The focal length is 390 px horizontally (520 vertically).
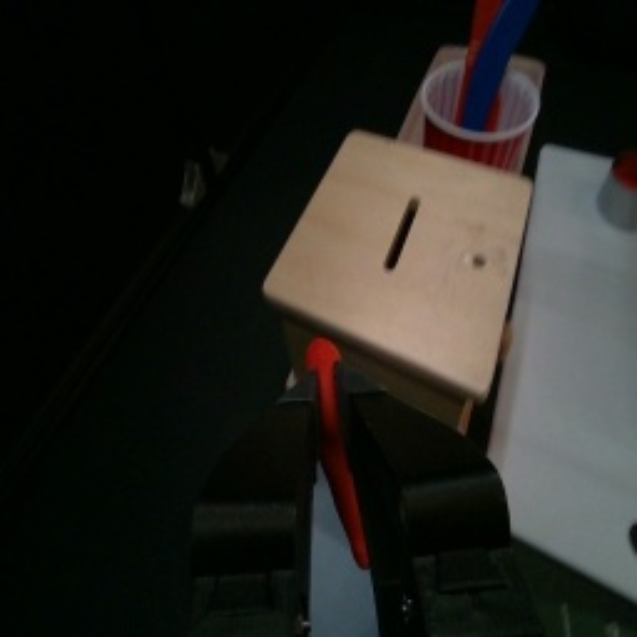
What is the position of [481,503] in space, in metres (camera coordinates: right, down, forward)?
(0.030, 0.026, 0.072)

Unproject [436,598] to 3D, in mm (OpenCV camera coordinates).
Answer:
(20, 36, 66)

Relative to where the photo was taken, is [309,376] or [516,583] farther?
[309,376]

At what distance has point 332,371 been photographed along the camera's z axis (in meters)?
0.14

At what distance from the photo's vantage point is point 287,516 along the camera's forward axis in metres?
0.07

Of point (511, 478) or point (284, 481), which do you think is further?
point (511, 478)

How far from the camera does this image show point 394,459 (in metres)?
0.08

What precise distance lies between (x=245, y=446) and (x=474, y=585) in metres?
0.05

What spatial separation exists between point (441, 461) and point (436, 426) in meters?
0.01

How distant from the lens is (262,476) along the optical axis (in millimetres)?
79

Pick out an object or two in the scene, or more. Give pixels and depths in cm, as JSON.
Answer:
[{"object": "dough", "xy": [334, 424], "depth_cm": 13.3}]

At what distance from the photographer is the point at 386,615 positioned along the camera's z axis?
0.10 m

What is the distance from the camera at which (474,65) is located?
7.97 inches

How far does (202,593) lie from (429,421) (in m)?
0.06

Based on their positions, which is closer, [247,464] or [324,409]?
[247,464]

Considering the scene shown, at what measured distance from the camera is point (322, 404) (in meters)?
0.14

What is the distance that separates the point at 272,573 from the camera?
0.07 metres

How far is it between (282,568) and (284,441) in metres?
0.03
